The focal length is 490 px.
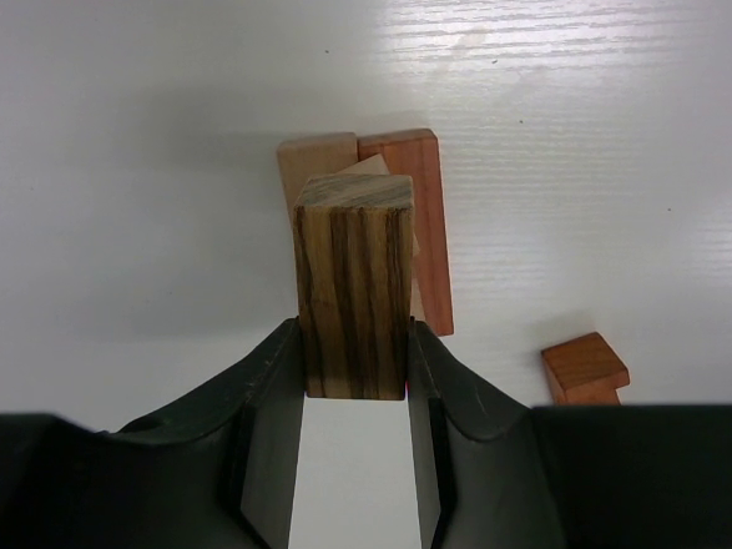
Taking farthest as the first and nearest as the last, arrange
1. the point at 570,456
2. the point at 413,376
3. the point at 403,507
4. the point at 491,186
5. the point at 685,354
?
the point at 403,507
the point at 685,354
the point at 491,186
the point at 413,376
the point at 570,456

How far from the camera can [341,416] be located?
0.257 metres

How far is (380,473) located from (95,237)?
0.191 metres

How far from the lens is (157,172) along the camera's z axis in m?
0.194

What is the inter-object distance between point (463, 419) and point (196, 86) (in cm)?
16.1

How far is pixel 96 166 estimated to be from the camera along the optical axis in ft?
0.631

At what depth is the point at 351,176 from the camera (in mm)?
141

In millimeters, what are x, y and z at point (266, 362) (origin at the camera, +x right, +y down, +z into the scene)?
(-21, 19, 105)

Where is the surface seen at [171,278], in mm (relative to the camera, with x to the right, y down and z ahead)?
(-85, 2, 216)

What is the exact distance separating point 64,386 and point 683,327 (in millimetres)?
307

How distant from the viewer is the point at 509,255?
0.216m

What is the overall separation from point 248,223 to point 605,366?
170 millimetres

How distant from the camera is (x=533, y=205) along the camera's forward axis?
0.205m

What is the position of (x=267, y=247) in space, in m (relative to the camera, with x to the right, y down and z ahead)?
(-0.042, -0.012, 0.211)

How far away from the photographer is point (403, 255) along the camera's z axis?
12.3 centimetres

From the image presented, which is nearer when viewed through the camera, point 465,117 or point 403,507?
point 465,117

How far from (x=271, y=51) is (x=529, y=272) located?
0.466 ft

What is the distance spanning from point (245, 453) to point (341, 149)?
0.408 ft

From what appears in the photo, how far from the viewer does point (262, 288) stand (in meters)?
0.220

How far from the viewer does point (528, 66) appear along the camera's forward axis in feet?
0.589

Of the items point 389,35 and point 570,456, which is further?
point 389,35

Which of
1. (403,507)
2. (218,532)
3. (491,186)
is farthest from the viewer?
(403,507)

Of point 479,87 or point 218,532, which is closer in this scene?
point 218,532
